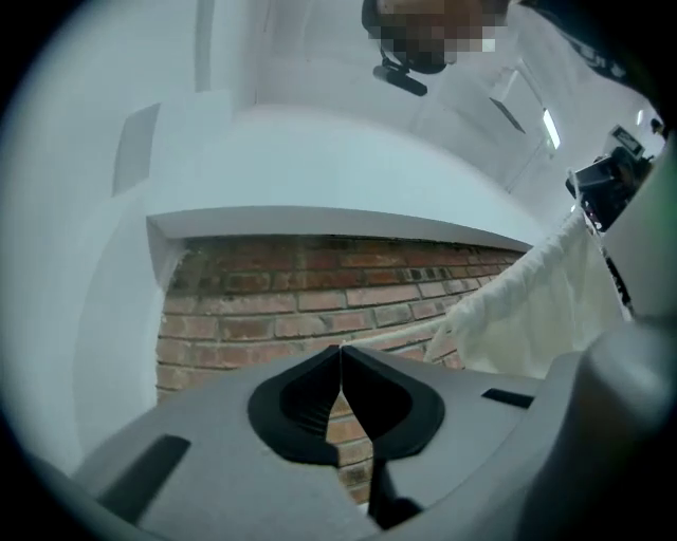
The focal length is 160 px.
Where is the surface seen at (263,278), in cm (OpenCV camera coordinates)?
(-19.2, 2.7, 39.1)

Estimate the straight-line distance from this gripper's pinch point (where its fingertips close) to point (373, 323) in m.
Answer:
0.302

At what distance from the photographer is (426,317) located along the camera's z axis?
0.426 metres

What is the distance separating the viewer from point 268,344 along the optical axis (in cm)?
31.2

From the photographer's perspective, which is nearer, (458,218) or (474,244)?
(458,218)

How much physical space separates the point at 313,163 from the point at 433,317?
60.4cm

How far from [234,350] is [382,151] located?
953 millimetres

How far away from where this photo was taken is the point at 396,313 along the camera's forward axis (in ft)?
1.360

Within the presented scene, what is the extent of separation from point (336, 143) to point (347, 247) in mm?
497

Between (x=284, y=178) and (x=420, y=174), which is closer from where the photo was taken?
(x=284, y=178)

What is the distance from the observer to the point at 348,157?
52.6 centimetres

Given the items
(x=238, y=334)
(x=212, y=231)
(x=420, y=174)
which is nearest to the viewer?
(x=238, y=334)

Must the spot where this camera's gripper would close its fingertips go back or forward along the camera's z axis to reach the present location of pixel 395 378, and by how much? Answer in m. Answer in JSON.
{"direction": "back", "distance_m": 0.045}

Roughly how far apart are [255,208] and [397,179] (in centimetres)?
48.9

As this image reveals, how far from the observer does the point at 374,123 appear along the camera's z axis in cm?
116.7

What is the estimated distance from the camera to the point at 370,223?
0.428 metres

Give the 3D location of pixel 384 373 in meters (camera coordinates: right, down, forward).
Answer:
(0.023, 0.054, 0.071)

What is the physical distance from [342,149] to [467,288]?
2.456 ft

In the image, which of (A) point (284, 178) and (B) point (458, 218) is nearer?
(A) point (284, 178)

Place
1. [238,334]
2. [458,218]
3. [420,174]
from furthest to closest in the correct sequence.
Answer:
[420,174] → [458,218] → [238,334]

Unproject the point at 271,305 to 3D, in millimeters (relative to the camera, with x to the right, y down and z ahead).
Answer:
(-159, 91, 359)

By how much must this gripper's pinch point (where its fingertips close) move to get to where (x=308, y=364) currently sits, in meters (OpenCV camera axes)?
(-0.025, 0.001, -0.029)

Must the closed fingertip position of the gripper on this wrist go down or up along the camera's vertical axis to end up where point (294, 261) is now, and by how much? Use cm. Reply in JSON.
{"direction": "up", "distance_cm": 7.1}

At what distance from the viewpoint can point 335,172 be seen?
1.454 ft

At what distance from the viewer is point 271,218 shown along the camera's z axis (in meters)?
0.355

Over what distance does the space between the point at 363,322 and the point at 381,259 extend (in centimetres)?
21.7

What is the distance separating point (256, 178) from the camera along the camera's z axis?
1.175 feet
